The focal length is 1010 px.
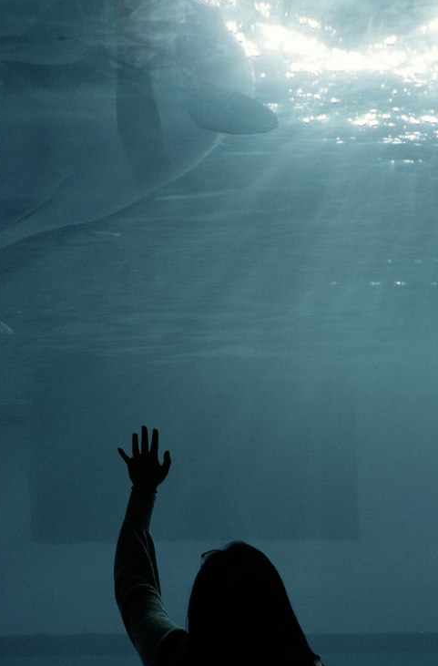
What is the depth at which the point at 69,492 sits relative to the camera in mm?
25938

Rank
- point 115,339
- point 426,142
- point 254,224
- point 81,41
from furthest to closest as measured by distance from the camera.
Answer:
point 115,339, point 254,224, point 426,142, point 81,41

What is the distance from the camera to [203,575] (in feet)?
8.66

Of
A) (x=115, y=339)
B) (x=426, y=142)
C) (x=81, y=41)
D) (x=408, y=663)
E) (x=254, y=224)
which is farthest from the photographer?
(x=408, y=663)

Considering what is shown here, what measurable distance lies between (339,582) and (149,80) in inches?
1034

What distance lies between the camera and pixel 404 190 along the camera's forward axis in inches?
512

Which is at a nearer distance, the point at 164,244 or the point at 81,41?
the point at 81,41

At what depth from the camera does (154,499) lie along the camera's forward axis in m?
3.28

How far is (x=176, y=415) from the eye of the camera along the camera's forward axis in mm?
30740

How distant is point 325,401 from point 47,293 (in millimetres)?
13105

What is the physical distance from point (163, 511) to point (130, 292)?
43.8 ft

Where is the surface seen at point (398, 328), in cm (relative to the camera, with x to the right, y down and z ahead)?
(425, -11, 2412)

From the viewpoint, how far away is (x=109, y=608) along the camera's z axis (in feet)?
95.8

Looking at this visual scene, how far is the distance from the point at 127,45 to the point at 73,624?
936 inches

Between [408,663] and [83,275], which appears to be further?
[408,663]

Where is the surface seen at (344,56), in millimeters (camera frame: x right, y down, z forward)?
(1069, -2356, 8630)

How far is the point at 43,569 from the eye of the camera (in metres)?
28.0

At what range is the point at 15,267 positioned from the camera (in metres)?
15.5

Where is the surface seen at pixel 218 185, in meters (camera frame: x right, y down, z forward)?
(-0.01, -1.79, 12.20)

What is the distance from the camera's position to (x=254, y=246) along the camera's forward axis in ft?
50.9

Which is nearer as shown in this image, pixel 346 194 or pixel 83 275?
pixel 346 194

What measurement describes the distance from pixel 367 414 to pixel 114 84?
30563mm

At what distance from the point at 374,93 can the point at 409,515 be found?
99.9 ft
